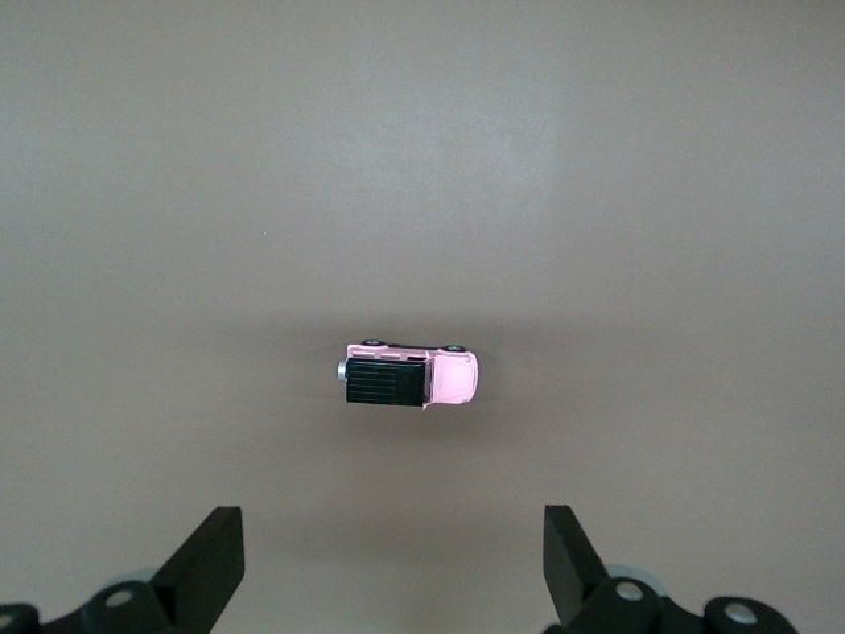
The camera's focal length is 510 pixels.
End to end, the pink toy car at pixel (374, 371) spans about thirteen centimetres.
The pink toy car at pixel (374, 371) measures five centimetres across.
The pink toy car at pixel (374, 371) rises six centimetres from the table.
